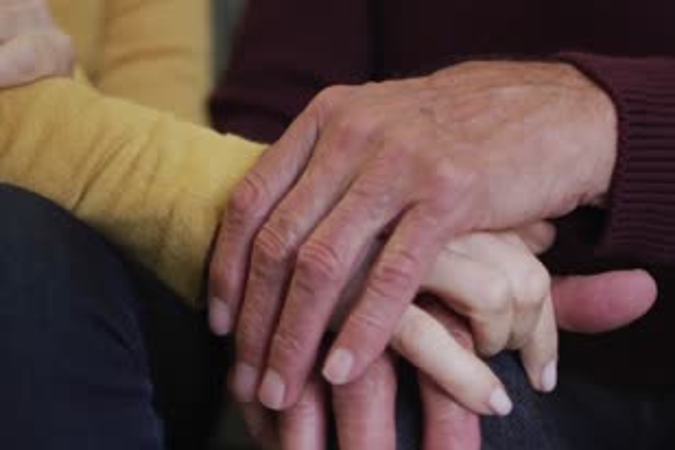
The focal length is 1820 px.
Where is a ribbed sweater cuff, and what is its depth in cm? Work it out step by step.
Pixel: (660, 158)
Edges: (647, 60), (673, 261)
Size in the image = sqrt((673 - 647)^2 + (261 - 60)^2) = 203 px
Physical size: about 9.5 cm
Distance from the camera = focal length * physical size / size in the image = 1820 * 9.5 / 203 = 85.2 cm
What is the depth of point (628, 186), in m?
0.854
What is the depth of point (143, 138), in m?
0.880
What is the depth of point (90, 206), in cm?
87.5
